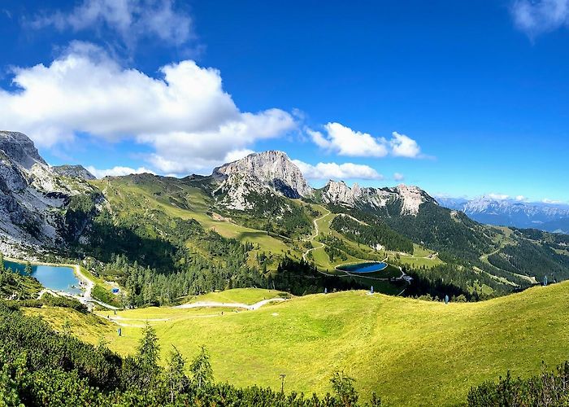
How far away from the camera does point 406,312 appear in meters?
73.4

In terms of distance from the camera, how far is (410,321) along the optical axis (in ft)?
224

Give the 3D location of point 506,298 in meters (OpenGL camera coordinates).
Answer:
(44.41, -18.92, -68.88)

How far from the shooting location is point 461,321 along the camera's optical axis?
6119 cm

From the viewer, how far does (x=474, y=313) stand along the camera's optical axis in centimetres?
6316

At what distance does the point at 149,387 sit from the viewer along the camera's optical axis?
4659 centimetres

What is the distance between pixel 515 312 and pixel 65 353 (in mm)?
74268

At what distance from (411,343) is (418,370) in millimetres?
10589

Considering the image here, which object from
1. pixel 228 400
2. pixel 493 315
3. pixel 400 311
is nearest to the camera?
pixel 228 400

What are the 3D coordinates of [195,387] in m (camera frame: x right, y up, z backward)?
(-12.68, -26.12, -49.12)

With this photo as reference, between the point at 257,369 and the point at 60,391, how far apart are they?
39.9m

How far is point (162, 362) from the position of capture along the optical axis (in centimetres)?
7806

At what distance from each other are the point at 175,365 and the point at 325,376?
82.0ft

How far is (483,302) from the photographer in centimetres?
7356

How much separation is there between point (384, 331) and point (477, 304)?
23094mm

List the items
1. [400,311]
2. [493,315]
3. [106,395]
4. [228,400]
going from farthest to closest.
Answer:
[400,311] > [493,315] > [106,395] > [228,400]

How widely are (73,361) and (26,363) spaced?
1310 centimetres

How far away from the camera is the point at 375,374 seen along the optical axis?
51.4 m

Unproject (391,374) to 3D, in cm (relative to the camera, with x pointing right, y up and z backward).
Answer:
(1531, -2450, -4938)

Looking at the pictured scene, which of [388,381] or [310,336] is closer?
[388,381]

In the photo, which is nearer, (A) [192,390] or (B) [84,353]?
(A) [192,390]

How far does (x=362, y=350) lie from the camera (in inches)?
2467

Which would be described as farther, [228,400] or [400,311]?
[400,311]
